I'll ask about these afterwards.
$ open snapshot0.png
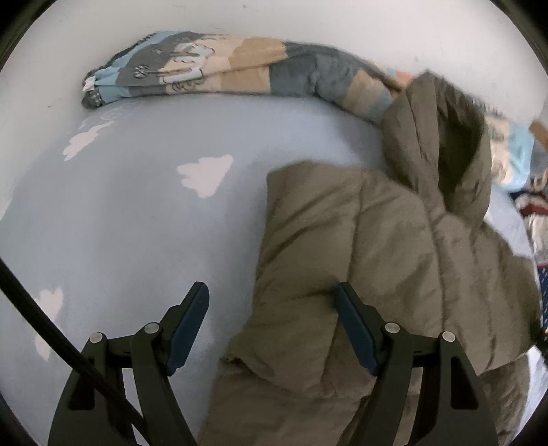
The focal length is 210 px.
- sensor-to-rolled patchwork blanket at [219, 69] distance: 0.361 m
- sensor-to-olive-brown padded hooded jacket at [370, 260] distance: 0.141 m
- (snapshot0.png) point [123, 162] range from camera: 0.264 m
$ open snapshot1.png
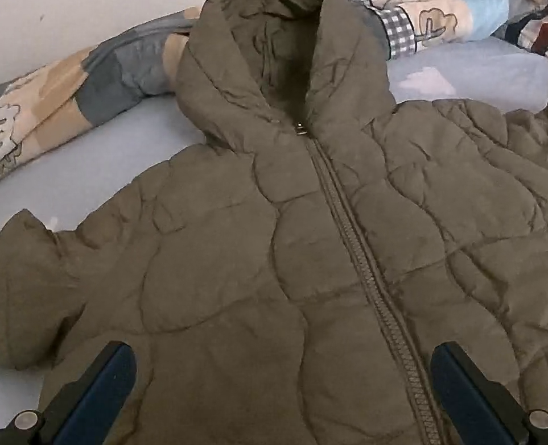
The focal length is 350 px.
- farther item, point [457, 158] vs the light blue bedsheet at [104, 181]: The light blue bedsheet at [104, 181]
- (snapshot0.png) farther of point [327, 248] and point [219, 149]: Point [219, 149]
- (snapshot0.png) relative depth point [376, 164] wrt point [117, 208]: 0.095 m
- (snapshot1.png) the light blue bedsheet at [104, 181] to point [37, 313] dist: 0.254 m
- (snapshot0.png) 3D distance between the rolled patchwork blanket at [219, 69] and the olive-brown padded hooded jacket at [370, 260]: 0.477 m
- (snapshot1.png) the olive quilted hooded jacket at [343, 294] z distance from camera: 0.210 m
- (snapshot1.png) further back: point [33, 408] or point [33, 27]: Point [33, 27]
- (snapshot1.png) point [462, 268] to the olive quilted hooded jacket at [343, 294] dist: 0.081 m
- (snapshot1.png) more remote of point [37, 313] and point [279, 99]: Point [279, 99]
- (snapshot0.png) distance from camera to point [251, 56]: 0.346 m
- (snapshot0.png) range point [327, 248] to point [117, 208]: 0.252 m
